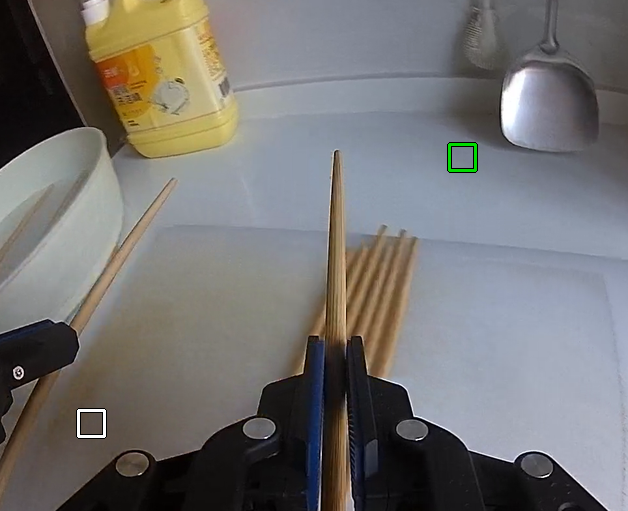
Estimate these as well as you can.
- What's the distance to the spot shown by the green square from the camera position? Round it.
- 33 centimeters
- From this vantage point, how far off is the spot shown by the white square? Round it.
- 21 centimeters
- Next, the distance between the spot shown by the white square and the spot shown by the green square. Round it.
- 36 centimeters
